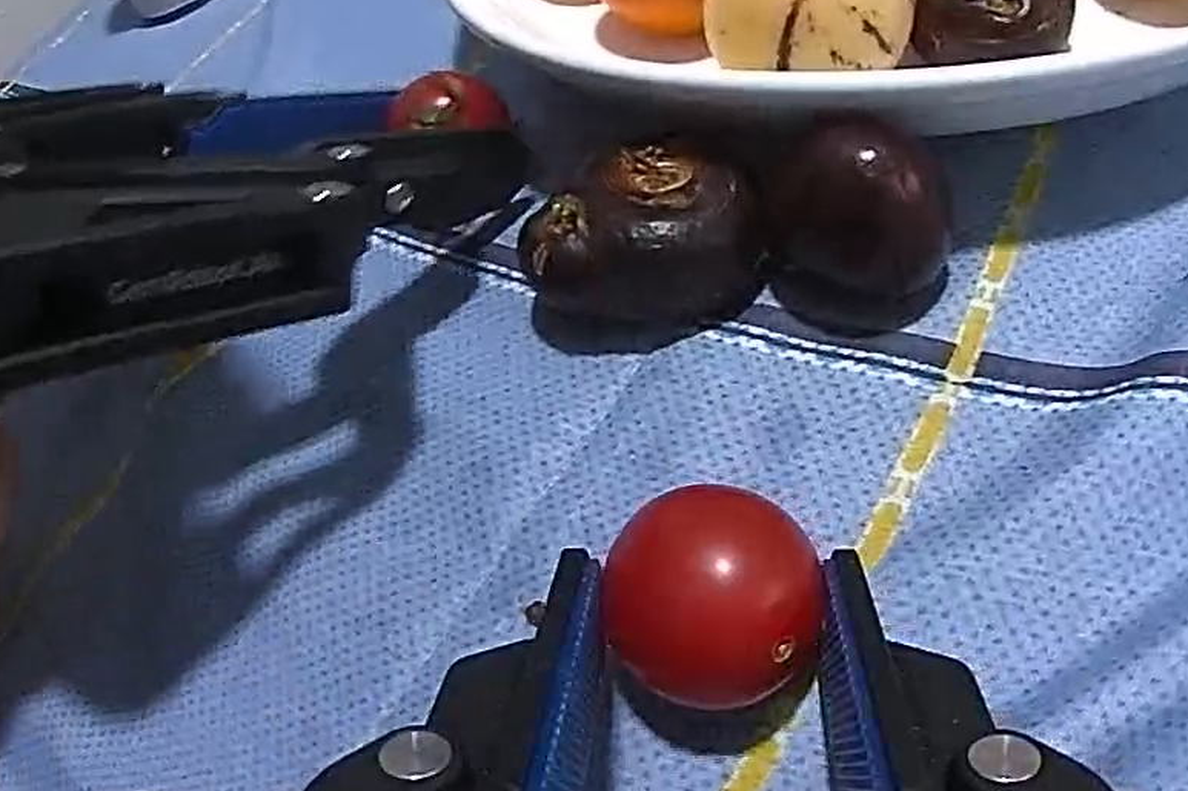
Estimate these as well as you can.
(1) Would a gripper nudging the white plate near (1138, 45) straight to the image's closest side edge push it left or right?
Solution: right
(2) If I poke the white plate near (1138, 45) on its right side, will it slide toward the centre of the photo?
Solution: yes
